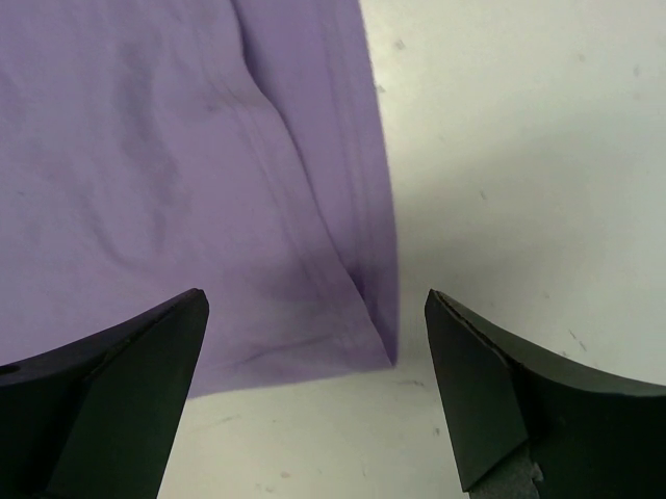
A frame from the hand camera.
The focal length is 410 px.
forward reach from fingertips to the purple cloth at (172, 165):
9.1 centimetres.
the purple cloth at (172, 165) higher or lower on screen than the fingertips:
Higher.
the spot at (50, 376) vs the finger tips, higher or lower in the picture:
Lower.
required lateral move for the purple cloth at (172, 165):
Left.
